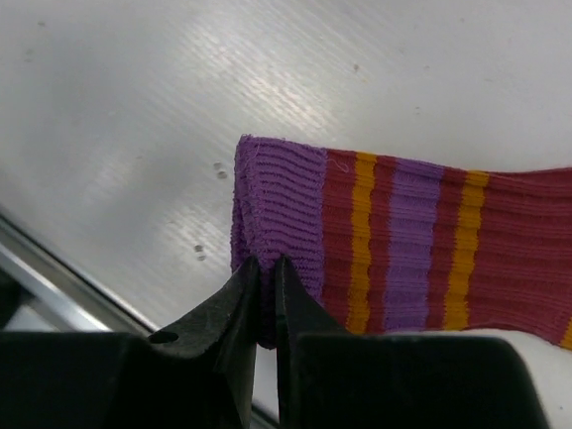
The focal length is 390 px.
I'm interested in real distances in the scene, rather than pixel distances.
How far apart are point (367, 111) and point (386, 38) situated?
0.037m

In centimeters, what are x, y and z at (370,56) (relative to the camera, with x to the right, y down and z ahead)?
(4.1, -7.7, 19.1)

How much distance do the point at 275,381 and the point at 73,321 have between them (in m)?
0.109

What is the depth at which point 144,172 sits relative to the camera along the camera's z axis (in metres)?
0.197

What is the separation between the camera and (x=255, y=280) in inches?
4.75

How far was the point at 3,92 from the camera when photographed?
19.8cm

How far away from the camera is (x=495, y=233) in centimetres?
18.3

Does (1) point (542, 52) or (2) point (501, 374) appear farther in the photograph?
(1) point (542, 52)

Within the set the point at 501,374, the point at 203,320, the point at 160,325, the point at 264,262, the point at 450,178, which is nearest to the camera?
the point at 501,374

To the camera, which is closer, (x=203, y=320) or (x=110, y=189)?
(x=203, y=320)

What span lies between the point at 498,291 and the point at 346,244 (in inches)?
3.11

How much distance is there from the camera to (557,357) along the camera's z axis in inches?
7.52

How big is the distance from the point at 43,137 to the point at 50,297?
0.083m

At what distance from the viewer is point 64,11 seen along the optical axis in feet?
0.642

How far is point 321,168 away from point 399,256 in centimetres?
5.3

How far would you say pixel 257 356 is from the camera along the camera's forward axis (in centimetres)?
19.8

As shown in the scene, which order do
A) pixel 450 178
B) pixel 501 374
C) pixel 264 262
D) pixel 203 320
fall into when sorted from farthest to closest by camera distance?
pixel 450 178 > pixel 264 262 > pixel 203 320 > pixel 501 374

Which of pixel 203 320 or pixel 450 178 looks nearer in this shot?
pixel 203 320

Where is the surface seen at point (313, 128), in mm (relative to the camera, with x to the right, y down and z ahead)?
(14, -42, 193)

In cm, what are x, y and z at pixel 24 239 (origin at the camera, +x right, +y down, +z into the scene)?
(-13.7, 1.3, 20.1)

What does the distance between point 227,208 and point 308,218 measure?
2.08 inches

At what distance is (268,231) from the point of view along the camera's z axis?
0.142 metres

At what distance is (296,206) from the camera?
0.513ft
